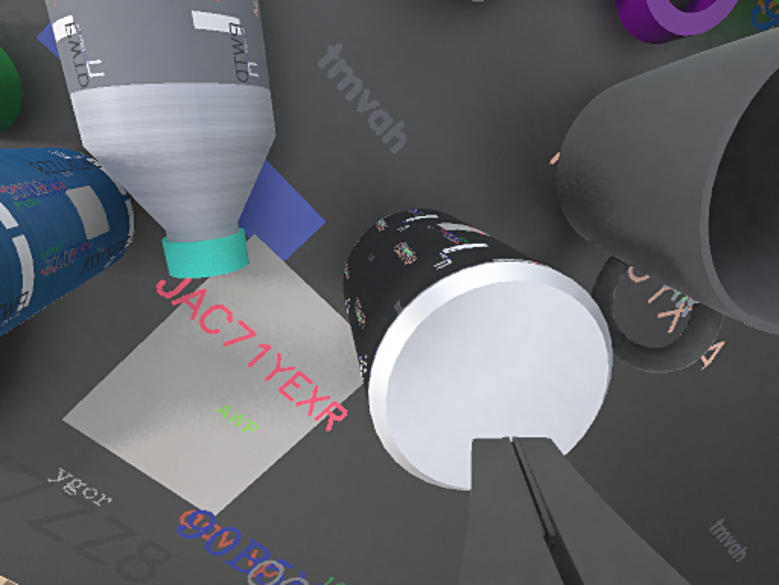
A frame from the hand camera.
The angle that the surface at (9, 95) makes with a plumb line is 4°.
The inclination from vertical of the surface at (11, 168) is 0°.
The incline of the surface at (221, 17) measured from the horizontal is 44°.
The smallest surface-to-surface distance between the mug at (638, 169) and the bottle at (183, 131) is 13 cm.
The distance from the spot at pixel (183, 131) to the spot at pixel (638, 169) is 15 cm.
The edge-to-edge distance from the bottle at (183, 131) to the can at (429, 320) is 4 cm.
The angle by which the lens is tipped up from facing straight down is 21°.
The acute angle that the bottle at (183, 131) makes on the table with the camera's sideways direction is 87°.
